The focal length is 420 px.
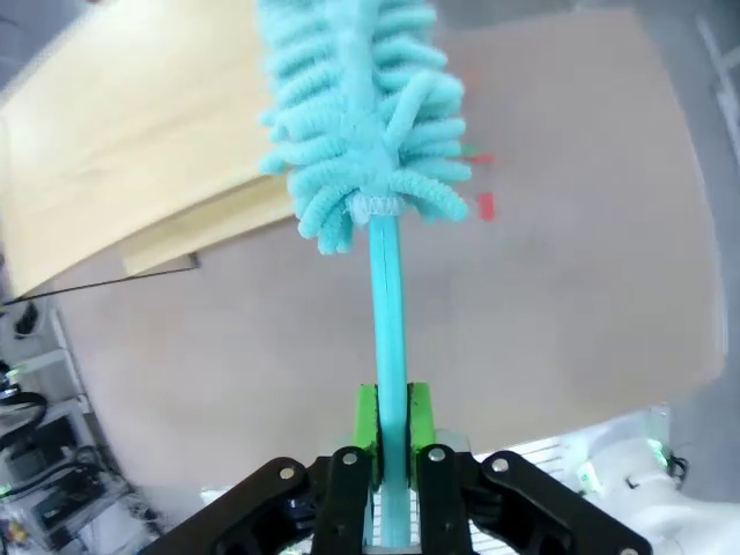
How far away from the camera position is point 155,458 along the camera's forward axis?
0.726 metres

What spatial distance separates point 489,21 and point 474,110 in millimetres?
143

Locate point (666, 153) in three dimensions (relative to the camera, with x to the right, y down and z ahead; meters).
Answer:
(0.430, -0.193, 0.469)

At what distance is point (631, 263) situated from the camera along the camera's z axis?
0.504m

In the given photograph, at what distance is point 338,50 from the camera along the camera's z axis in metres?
0.122

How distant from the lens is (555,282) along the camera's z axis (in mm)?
532

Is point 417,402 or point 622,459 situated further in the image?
point 622,459

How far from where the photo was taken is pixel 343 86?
0.400 feet

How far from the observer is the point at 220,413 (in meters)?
0.669

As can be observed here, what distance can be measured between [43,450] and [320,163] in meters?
2.516

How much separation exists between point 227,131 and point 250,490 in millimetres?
210

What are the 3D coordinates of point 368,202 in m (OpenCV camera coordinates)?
(0.000, -0.025, 0.123)

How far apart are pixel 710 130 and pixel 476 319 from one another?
1.411m

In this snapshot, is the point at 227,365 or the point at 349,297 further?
the point at 227,365

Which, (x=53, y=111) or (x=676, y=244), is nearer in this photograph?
(x=53, y=111)

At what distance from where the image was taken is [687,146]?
1.504 feet

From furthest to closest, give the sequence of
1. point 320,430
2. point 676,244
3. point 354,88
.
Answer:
point 320,430 > point 676,244 > point 354,88

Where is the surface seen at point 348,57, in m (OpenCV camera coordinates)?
(-0.006, -0.074, 0.120)

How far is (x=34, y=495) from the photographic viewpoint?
144.7 cm

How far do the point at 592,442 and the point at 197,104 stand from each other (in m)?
0.807

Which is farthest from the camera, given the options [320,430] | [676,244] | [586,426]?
[320,430]

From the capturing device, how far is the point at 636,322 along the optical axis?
514 millimetres

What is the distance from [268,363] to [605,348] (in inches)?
20.01
